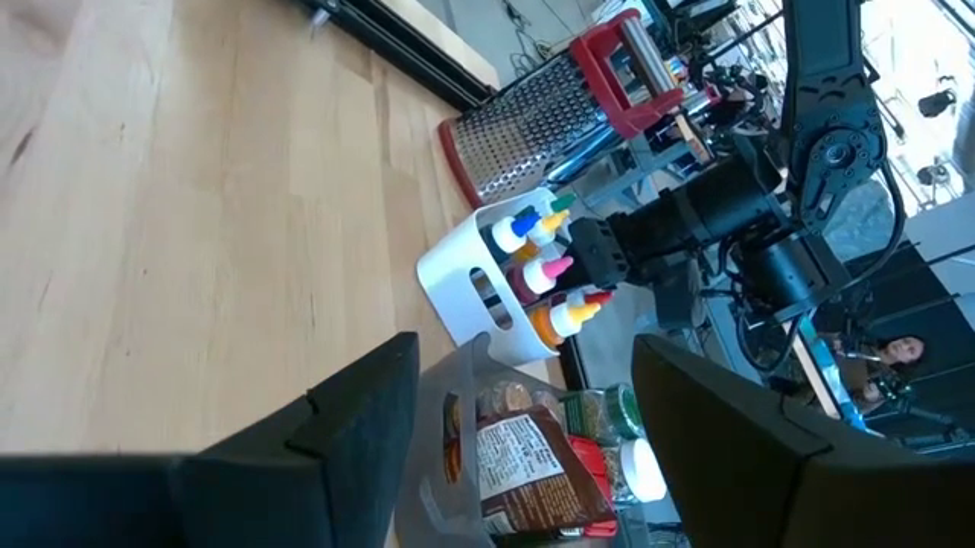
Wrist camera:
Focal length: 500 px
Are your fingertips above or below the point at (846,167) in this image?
Below.
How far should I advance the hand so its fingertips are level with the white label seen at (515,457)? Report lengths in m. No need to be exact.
0.15 metres.
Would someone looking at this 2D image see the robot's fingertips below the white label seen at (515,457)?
No.
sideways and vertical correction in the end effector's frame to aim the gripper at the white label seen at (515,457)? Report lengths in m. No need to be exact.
0.01 metres to the right, 0.16 metres down.
